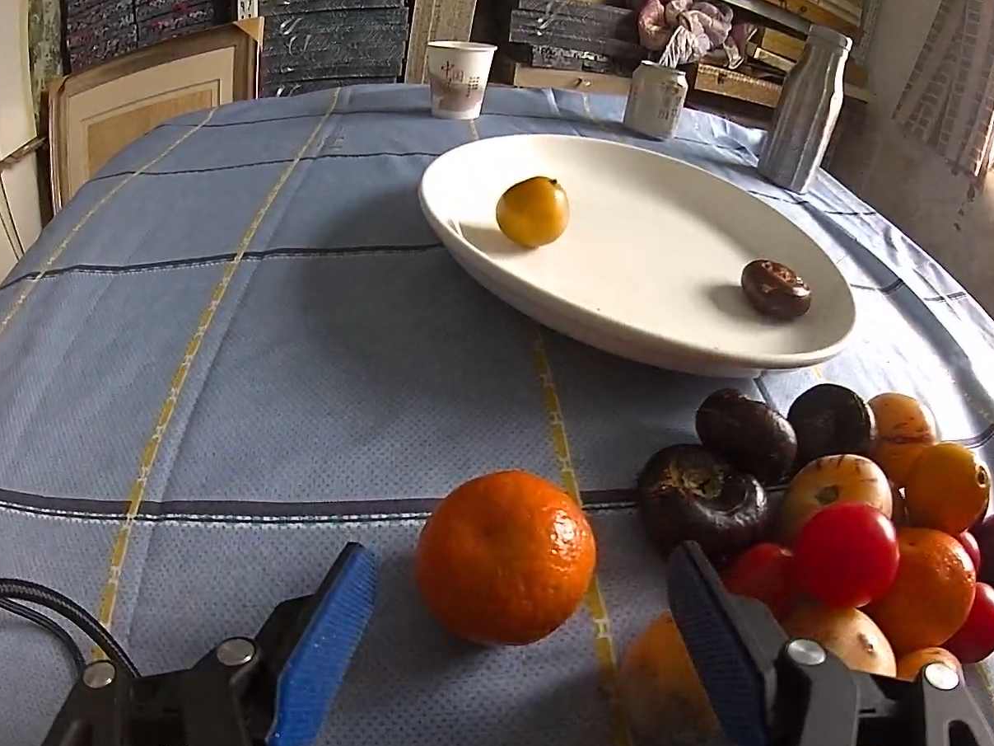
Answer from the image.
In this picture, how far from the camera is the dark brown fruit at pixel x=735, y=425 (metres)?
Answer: Approximately 0.166 m
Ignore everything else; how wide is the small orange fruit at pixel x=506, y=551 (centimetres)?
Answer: Approximately 4.2 cm
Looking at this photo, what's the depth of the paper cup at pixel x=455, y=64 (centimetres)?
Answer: Approximately 41.4 cm
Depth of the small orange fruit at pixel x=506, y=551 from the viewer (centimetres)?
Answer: Approximately 11.4 cm
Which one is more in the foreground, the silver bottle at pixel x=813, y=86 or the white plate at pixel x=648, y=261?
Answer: The white plate
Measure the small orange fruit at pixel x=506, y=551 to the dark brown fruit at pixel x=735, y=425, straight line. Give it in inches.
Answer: Approximately 3.9 in
